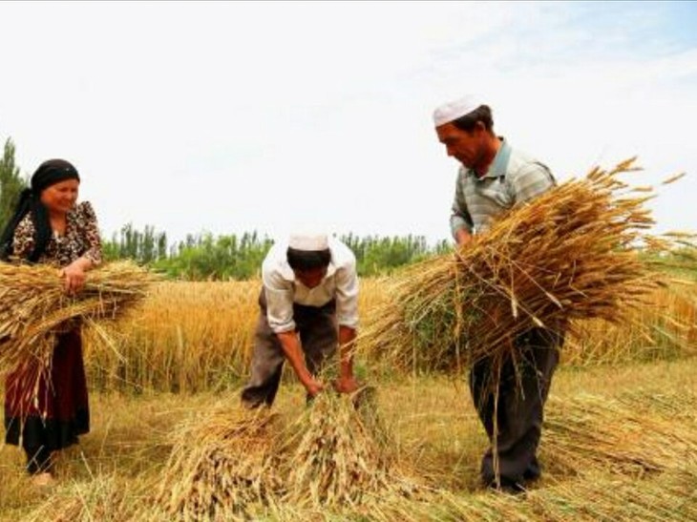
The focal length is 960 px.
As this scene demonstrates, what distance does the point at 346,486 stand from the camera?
3.84m

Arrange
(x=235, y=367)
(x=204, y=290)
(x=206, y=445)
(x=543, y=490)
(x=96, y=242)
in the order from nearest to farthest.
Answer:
(x=543, y=490)
(x=206, y=445)
(x=96, y=242)
(x=235, y=367)
(x=204, y=290)

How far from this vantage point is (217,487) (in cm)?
387

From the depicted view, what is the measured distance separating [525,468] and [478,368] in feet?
1.55

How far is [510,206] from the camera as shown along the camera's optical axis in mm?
3775

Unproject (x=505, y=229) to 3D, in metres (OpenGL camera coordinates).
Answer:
(0.58, 0.12, -3.53)

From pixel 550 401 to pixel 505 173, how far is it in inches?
90.6

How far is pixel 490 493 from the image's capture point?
148 inches

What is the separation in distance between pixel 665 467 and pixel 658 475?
302 millimetres

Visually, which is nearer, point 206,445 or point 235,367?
point 206,445

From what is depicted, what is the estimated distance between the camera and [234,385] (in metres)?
7.32

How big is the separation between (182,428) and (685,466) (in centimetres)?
221

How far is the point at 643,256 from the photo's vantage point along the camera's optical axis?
3699 millimetres

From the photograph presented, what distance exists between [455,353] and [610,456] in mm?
1407

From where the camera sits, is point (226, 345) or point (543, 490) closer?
point (543, 490)

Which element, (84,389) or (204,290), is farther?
(204,290)

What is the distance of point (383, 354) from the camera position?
3.80 metres

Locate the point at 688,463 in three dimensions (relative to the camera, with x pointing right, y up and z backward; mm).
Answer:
(1424, -847, -4020)

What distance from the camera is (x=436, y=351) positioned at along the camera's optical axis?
3654mm

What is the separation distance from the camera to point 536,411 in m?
3.97

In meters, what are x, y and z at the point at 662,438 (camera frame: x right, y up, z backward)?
(1.57, -0.89, -4.80)

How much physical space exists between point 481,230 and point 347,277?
81 centimetres

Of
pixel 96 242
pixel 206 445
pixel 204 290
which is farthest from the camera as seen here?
pixel 204 290
